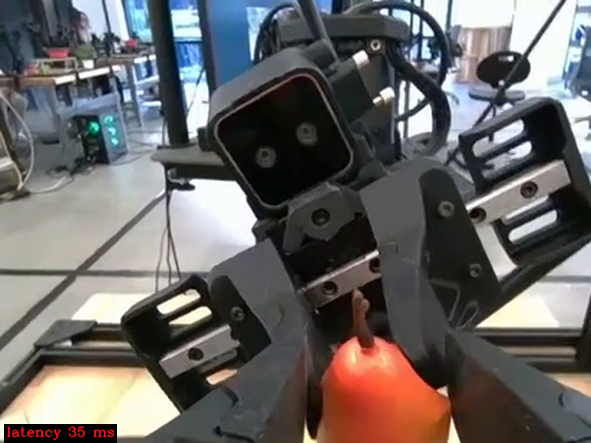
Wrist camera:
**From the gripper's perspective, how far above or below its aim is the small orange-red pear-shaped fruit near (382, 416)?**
Down by 0.6 cm.

